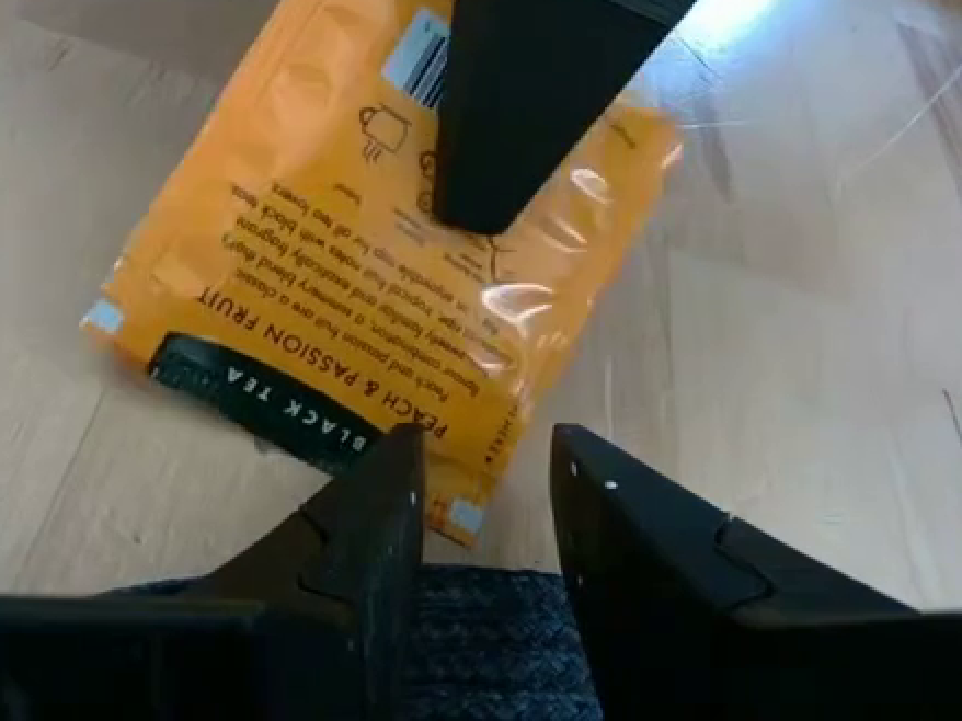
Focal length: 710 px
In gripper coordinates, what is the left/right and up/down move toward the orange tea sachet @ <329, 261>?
left: 0.8 in / up: 1.1 in
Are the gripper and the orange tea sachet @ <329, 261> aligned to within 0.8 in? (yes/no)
no
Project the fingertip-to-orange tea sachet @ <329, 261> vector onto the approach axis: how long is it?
0.4 in
